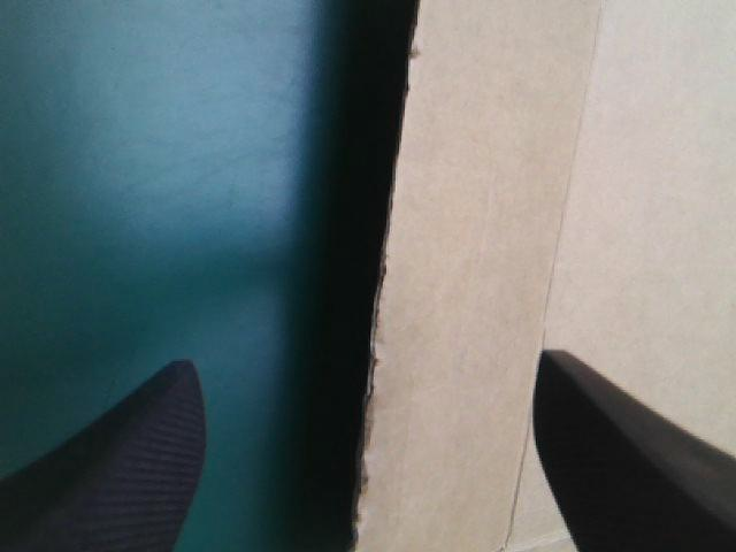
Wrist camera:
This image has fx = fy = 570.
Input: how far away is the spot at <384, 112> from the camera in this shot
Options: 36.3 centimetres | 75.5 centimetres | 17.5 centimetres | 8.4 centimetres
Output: 17.5 centimetres
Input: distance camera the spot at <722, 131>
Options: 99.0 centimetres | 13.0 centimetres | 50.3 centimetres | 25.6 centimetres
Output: 25.6 centimetres
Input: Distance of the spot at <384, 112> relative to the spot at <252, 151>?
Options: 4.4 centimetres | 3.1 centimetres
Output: 4.4 centimetres
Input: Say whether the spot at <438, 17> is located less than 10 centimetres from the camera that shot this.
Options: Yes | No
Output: No
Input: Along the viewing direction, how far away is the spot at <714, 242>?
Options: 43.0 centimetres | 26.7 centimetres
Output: 26.7 centimetres
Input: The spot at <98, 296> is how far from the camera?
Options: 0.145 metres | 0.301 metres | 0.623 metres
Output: 0.145 metres
